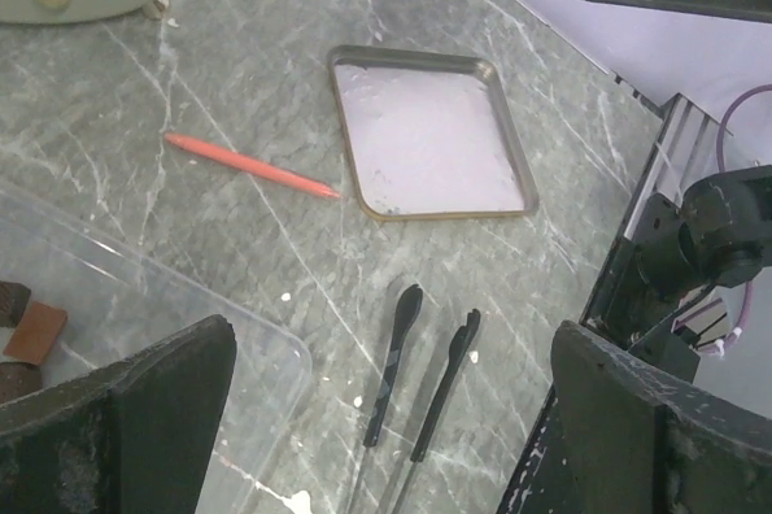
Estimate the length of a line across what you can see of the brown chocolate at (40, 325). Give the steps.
Real span: about 3.5 cm
Endpoints: (22, 360), (51, 306)
Span in the image = sqrt((51 - 22)^2 + (360 - 306)^2) = 61 px
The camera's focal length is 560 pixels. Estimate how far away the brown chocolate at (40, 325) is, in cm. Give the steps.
Depth = focal length * real span / span in the image = 560 * 3.5 / 61 = 32.1 cm
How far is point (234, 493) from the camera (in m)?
0.359
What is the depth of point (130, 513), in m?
0.097
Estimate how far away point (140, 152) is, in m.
0.427
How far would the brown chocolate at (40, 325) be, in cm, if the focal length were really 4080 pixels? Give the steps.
Depth = focal length * real span / span in the image = 4080 * 3.5 / 61 = 234.1 cm
